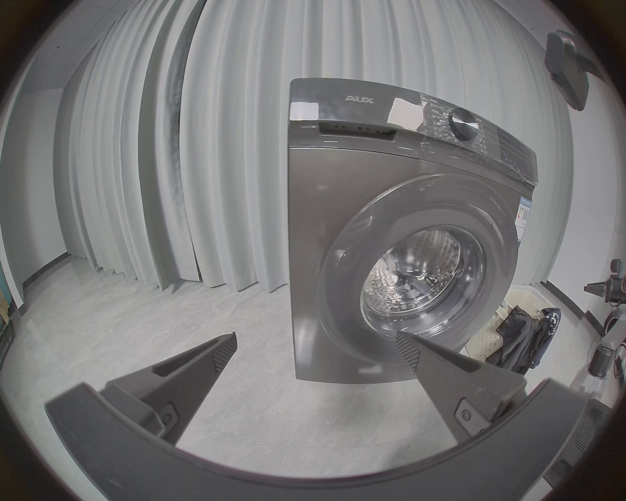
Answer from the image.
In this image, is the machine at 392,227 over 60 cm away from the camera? no
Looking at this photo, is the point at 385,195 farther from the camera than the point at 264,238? no
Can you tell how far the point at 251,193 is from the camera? 80.3 cm
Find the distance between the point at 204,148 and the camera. 70.5 cm
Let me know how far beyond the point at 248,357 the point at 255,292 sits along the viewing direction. 40.1 cm
